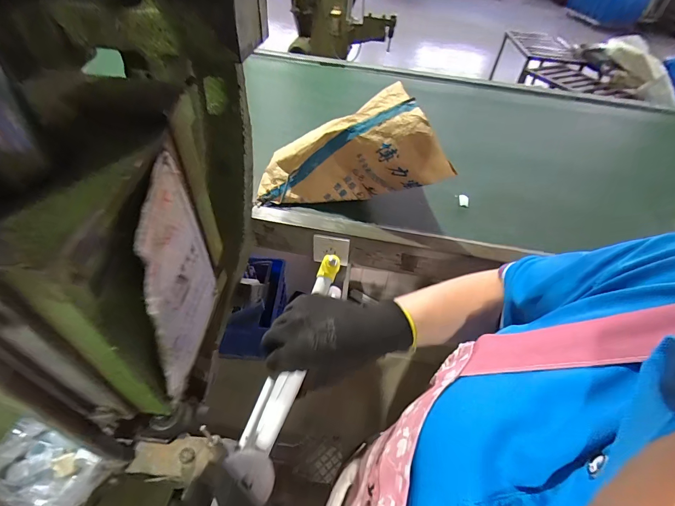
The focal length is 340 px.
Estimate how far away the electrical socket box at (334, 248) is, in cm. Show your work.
Edges: (312, 249), (349, 249)
True size ≈ 9.1 cm
Size in the image = 349 - 312 = 37 px
Depth = focal length * true size / size in the image = 340 * 9.1 / 37 = 83.6 cm
